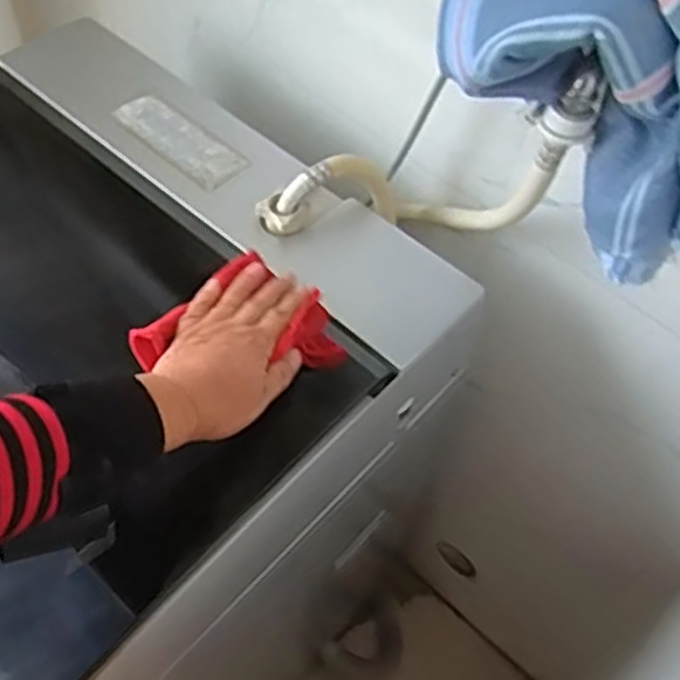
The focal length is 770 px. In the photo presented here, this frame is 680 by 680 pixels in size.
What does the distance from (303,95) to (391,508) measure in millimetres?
682

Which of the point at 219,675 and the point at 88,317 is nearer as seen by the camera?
the point at 88,317

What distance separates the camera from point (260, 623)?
113.7 cm

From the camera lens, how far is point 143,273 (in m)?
0.860

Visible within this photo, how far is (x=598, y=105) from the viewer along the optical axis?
1.678 feet

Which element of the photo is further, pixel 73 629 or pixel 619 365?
pixel 619 365

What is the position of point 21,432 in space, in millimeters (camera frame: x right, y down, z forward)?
(-168, 49, 400)

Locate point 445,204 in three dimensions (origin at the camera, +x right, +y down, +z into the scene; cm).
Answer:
(10.1, -13.0, 75.5)

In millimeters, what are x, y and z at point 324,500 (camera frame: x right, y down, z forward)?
(-13, 134, 641)

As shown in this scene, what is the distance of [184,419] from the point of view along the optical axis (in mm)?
484

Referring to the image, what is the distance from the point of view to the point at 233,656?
1.116 meters

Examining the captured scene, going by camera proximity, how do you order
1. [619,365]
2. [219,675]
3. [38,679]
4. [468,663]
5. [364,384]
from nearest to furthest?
1. [38,679]
2. [364,384]
3. [619,365]
4. [219,675]
5. [468,663]

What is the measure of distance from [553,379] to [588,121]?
15.31 inches

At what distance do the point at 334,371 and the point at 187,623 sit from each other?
21.4 cm

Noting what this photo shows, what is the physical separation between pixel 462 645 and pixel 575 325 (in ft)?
2.664

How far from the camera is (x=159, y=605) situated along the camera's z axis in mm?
503

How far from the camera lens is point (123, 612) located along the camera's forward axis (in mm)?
498

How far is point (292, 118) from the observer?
84.7cm

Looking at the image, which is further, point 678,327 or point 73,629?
point 678,327

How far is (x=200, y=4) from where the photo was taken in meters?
1.309

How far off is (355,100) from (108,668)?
2.002 ft

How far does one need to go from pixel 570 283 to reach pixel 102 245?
494mm

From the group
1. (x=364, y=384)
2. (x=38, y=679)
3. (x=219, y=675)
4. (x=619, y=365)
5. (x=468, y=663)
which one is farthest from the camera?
(x=468, y=663)
